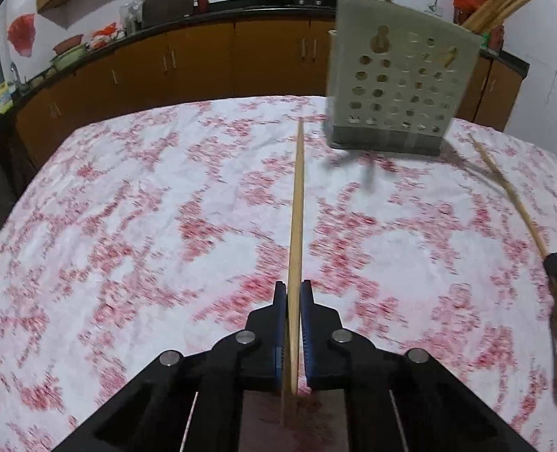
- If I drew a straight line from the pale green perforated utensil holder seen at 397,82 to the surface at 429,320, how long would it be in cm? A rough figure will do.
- The distance is about 18 cm.
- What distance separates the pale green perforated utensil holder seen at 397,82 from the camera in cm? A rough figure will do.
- The pale green perforated utensil holder seen at 397,82 sits about 17 cm away.
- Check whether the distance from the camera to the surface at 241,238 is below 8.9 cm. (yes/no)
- no
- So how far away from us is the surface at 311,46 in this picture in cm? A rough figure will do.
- Around 102 cm.
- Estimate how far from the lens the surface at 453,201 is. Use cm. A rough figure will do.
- Roughly 18 cm.
